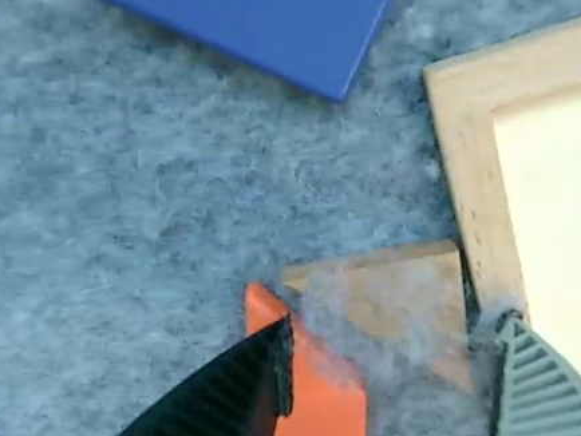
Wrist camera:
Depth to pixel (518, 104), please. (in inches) It's roughly 3.9 in from the lens.
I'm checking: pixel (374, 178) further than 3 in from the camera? yes
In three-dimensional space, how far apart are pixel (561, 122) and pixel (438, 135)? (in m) Close to 0.022 m.
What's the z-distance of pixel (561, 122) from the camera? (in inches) Approximately 3.9 in.
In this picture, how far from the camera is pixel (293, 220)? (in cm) Roughly 11.3 cm from the viewpoint.
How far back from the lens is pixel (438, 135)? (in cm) Maybe 9.8 cm.
